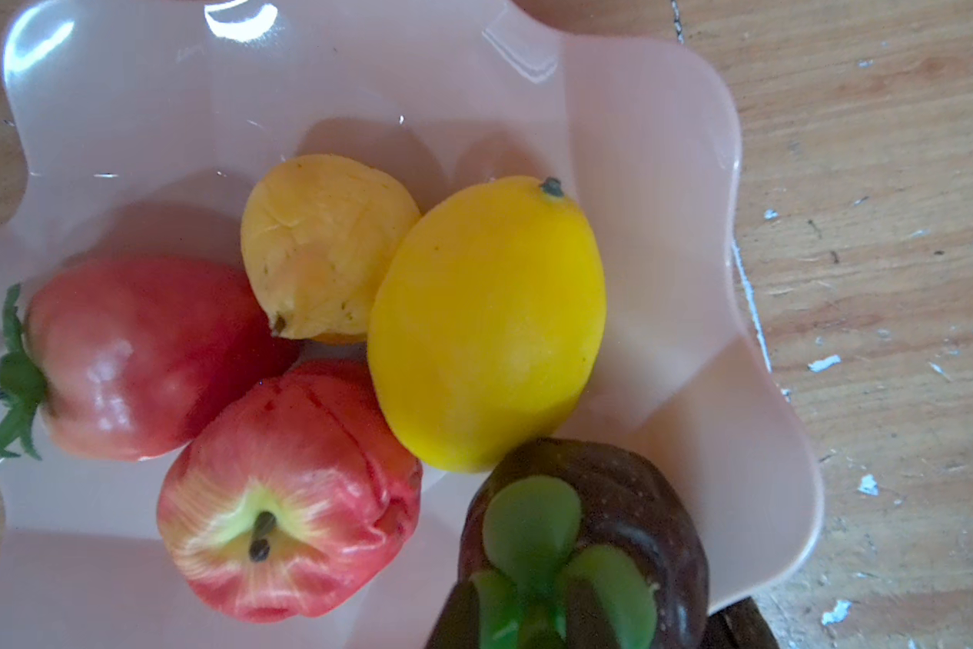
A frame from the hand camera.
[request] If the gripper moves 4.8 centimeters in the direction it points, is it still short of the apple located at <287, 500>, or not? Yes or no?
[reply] no
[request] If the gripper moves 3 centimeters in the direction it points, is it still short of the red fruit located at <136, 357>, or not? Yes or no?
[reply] yes
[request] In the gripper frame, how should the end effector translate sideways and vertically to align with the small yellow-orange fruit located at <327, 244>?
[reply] The gripper should go 2.0 inches to the left and 1.6 inches up.
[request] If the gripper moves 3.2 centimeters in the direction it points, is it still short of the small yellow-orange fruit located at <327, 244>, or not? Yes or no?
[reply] yes
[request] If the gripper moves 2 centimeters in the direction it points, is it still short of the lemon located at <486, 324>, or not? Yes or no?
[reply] yes
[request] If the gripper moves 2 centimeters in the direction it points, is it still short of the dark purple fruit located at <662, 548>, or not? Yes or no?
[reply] no
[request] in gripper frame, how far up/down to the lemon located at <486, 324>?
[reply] The up/down offset of the lemon located at <486, 324> from the tool axis, in the gripper's frame, is 1.2 inches up.
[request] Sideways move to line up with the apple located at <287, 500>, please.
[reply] About 2.3 inches to the left, I think.
